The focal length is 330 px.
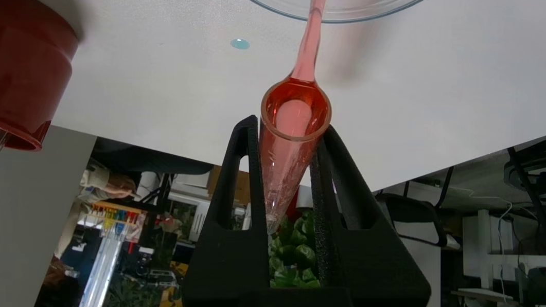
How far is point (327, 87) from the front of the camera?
25.5 cm

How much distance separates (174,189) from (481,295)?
9.545ft

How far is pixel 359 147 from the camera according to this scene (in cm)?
35.5

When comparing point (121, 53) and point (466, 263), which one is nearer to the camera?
point (121, 53)

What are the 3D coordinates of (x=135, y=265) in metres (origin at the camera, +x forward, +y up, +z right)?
(2.615, -0.890, -1.098)

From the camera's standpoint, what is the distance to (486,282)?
10.230 ft

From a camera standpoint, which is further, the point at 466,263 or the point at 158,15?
the point at 466,263

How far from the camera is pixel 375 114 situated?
281 mm

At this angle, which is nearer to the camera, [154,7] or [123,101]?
[154,7]

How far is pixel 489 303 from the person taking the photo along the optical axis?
3.10 meters

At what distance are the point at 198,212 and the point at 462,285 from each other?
8.491ft

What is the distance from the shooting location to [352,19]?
0.414 feet

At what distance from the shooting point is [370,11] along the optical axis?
123 mm

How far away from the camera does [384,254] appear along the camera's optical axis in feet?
0.25

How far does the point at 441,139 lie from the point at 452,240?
3.66m

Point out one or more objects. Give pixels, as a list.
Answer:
- container (260, 3)

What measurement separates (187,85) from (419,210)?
1.99m

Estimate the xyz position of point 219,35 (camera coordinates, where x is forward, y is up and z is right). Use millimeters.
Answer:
(218, 80, -36)
